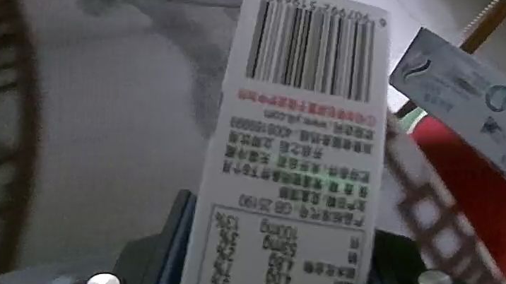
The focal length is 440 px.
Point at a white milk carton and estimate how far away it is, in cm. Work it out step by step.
Pixel: (289, 198)
Edges: (193, 213), (373, 246)
Size in pixels = √((373 - 193)² + (246 - 213)²) = 183 px
Actual size ≈ 3.8 cm
Depth = focal length · actual size / size in pixels = 440 · 3.8 / 183 = 9.1 cm
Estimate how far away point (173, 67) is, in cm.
29.5
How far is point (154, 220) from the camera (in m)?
0.234
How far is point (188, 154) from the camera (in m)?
0.264
